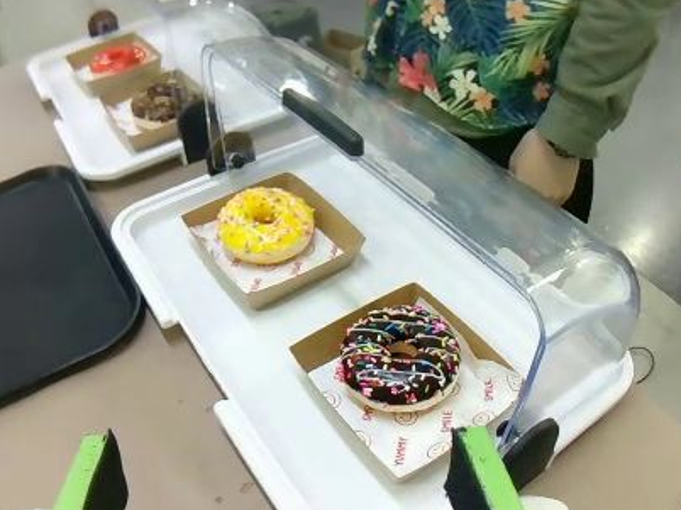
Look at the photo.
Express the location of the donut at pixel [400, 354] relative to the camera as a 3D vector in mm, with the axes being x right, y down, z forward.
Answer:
[57, 80, 457]
